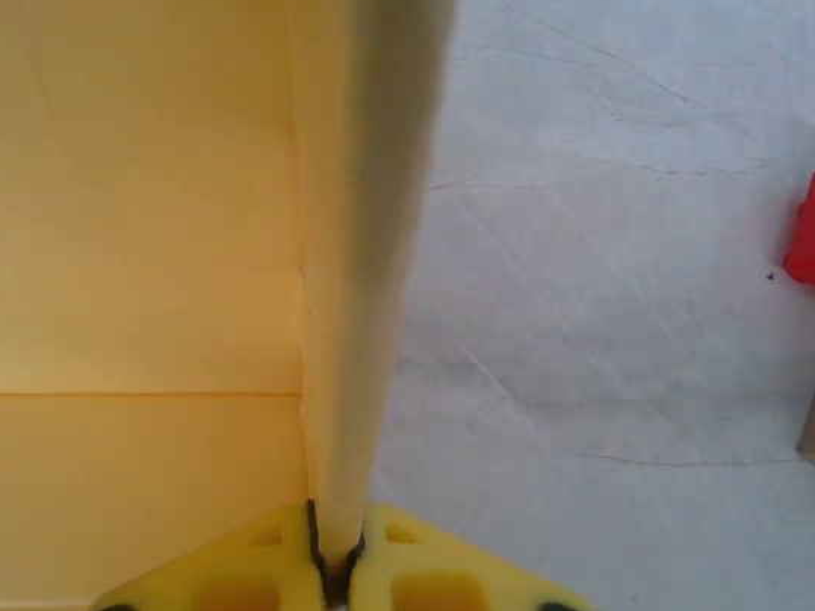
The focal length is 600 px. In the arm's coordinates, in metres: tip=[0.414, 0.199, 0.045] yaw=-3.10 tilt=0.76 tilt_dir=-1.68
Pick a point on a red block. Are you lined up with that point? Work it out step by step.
Red block: pixel (802, 257)
Going straight down, the gripper lands at: (313, 529)
Error right in the picture ≈ 0.121 m
Error up in the picture ≈ 0.061 m
Picture right, in the arm's axes = (cos(yaw), sin(yaw)) = (cos(-3.10), sin(-3.10)) = (-0.999, -0.042)
Picture up, in the arm's axes = (-sin(yaw), cos(yaw)) = (0.042, -0.999)
Move = error right × picture right + error up × picture up = 0.121 × (-0.999, -0.042) + 0.061 × (0.042, -0.999) = (-0.118, -0.066) m
Goal = tip + move = (0.414, 0.199) + (-0.118, -0.066) = (0.296, 0.133) m
Distance to move = √((-0.118)² + (-0.066)²) = 0.135 m
Lined up (within 0.02 m)? 0.135 ≥ 0.02, so no
